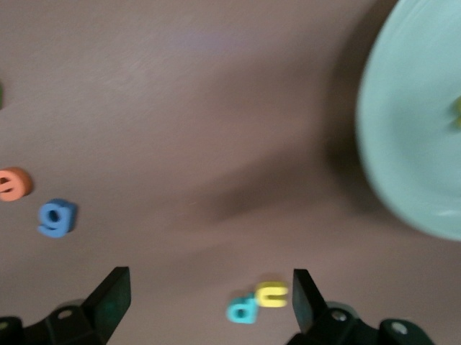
To reach the blue plate at column 408, row 134, the hand has to go right.
Depth-wise, along the approach, the blue plate at column 408, row 134 lies in front of the fingers by 0.036 m.
To bring the jaws onto the blue plate at column 408, row 134 vertically in the wrist view, the gripper should travel 0.083 m up.
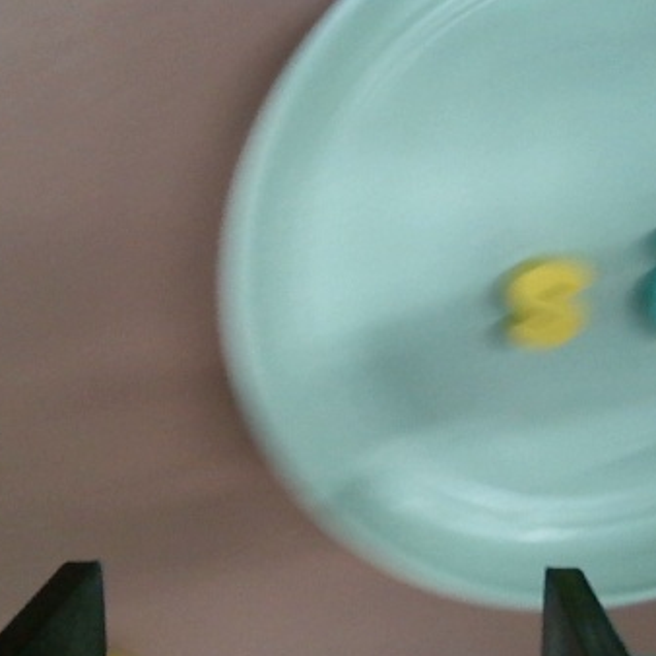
To reach the green plate at column 635, row 39, the hand has to go right.
Depth-wise, along the approach, the green plate at column 635, row 39 lies in front of the fingers by 0.036 m.
To bring the jaws onto the green plate at column 635, row 39 vertically in the wrist view, the gripper should travel 0.124 m up.
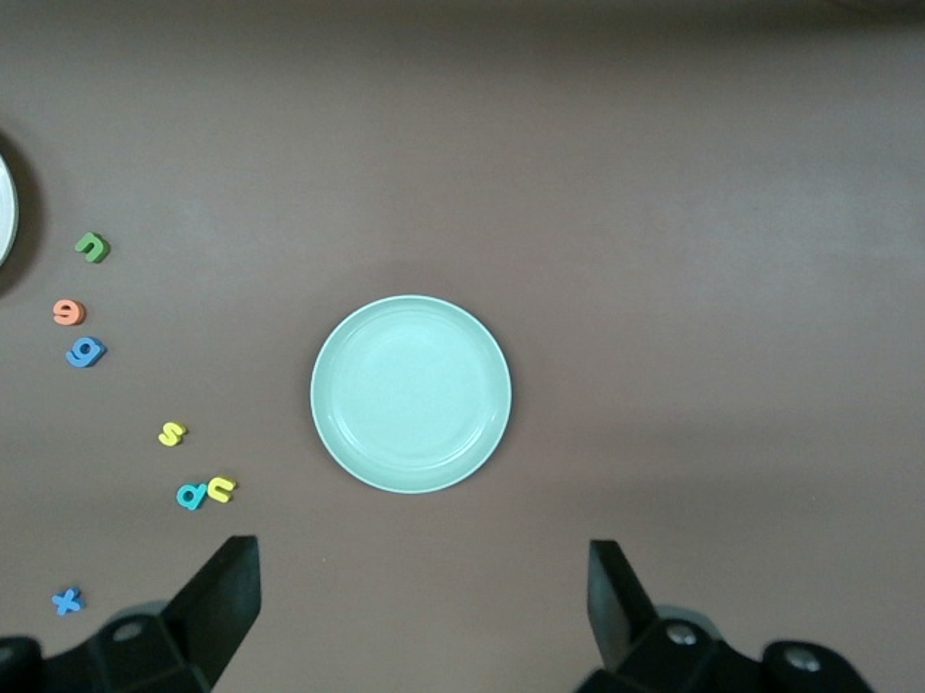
To reach the blue plate at column 409, row 378, the hand has to go left.
Depth-wise, along the approach, the blue plate at column 409, row 378 lies in front of the fingers by 0.411 m.
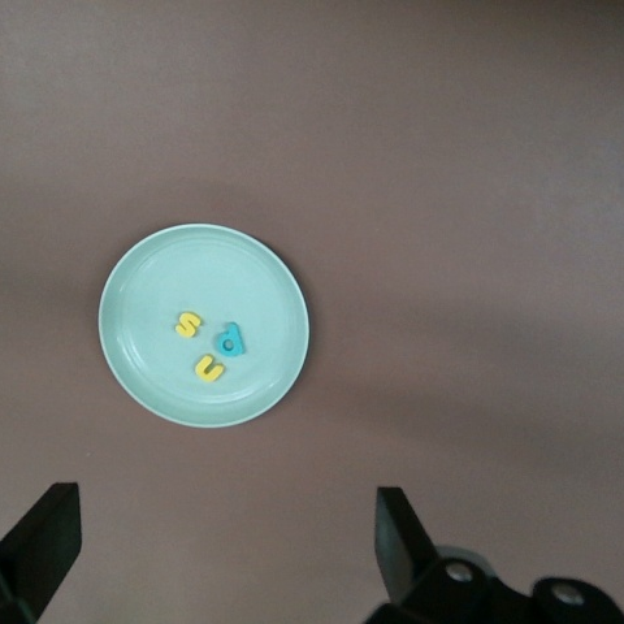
To reach the blue plate at column 208, row 272, the hand has to go left.
Depth-wise, along the approach, the blue plate at column 208, row 272 lies in front of the fingers by 0.324 m.
